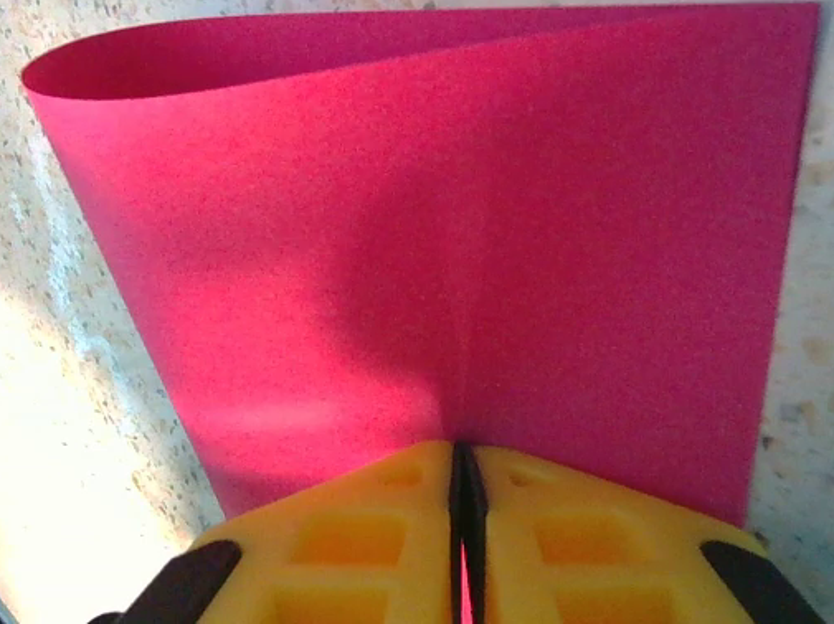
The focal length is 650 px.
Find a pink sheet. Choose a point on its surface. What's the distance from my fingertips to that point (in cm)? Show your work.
Where the fingertips would meet: at (469, 474), depth ≈ 9.3 cm
Pink sheet: at (385, 231), depth ≈ 7.6 cm
Ahead = object depth - fingertip depth = 7.6 - 9.3 = -1.7 cm
Right of the fingertips ≈ -1.0 cm
Down from the fingertips ≈ -3.5 cm
Total distance = sqrt(ahead^2 + right^2 + down^2) = sqrt((-1.7)^2 + (-1.0)^2 + (-3.5)^2) = 4.0 cm
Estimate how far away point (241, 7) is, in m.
0.09
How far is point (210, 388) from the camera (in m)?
0.10
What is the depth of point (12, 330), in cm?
20.5
